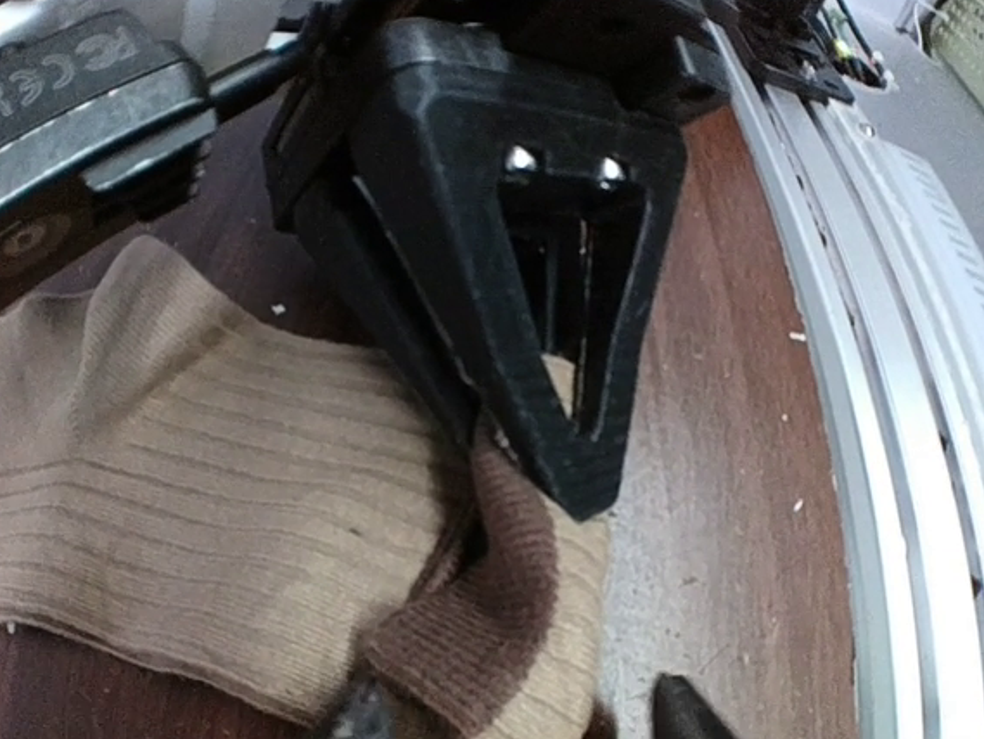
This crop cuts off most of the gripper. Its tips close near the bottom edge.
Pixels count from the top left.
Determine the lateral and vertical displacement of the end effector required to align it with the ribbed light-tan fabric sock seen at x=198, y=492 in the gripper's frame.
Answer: Left: 6.7 cm, up: 2.5 cm.
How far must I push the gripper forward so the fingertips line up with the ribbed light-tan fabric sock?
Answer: 2.6 cm.
